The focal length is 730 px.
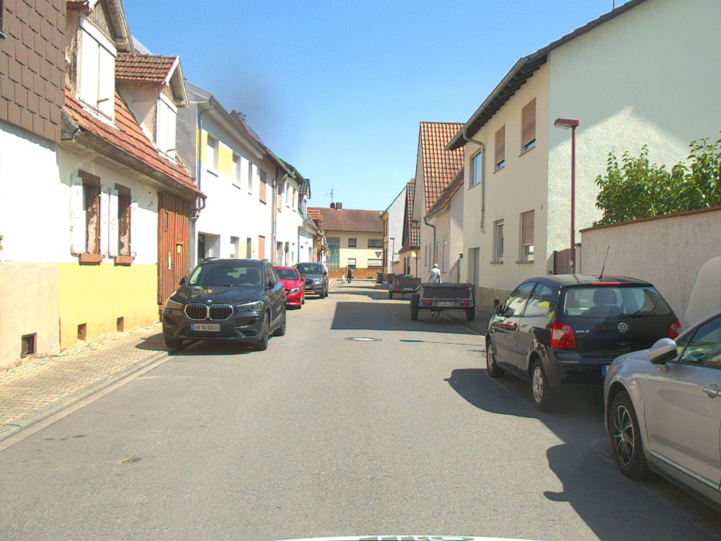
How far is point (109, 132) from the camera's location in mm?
13867

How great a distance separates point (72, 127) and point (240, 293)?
3.84 m

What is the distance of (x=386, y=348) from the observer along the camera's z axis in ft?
44.8

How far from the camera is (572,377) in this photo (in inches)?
303

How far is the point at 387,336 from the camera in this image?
16104mm

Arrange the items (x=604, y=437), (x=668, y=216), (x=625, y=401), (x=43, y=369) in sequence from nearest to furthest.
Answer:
(x=625, y=401) < (x=604, y=437) < (x=43, y=369) < (x=668, y=216)

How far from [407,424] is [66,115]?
7561 millimetres

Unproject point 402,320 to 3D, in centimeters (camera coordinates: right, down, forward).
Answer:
(119, 133, 2046)

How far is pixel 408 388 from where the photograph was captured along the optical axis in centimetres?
902

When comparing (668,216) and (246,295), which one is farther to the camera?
(246,295)

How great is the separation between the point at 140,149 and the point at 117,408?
9.06 metres

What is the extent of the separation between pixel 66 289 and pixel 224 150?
13.6 metres

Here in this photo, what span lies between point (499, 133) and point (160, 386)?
16.5 meters

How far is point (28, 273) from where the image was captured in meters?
10.4

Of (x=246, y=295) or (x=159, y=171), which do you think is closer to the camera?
(x=246, y=295)

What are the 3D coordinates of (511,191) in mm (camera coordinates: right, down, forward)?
(4440, -2215, 21276)

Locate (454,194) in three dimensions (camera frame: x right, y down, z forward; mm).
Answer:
(4322, -3343, 33285)

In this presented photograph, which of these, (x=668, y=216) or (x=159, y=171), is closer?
(x=668, y=216)

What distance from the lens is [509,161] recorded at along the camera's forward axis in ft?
70.3

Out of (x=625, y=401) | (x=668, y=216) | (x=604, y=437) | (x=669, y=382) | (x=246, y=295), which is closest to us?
(x=669, y=382)

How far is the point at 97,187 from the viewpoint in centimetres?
1332

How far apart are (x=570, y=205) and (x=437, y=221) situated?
2087cm

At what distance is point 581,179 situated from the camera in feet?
56.7
